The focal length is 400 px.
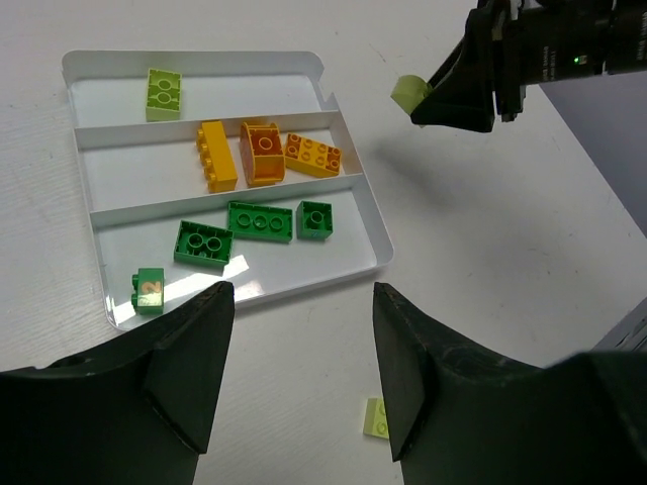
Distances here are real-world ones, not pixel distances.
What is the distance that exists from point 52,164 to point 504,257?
0.501m

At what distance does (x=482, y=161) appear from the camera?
54.1 centimetres

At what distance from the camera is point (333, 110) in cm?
44.2

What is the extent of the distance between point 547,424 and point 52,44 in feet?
1.640

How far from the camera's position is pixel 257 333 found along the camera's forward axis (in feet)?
1.187

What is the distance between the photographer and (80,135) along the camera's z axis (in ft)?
1.147

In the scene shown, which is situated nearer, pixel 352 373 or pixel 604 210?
pixel 352 373

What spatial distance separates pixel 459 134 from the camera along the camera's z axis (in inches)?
21.37

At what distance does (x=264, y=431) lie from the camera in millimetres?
336

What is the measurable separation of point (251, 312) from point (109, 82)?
0.271 meters

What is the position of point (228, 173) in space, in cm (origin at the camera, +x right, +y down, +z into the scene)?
(-8.1, -6.8, 37.0)

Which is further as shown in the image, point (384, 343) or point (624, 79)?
point (624, 79)

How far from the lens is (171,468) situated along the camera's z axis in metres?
0.087

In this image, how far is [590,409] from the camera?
3.6 cm

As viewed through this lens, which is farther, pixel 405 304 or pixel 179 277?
pixel 179 277

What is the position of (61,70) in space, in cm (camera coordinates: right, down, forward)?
(-23.0, -15.9, 35.4)

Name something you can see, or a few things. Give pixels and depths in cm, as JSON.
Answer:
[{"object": "narrow bar", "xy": [214, 154], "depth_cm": 37.2}, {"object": "square four-stud brick", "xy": [314, 220], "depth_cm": 40.8}]

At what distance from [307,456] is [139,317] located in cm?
18.7
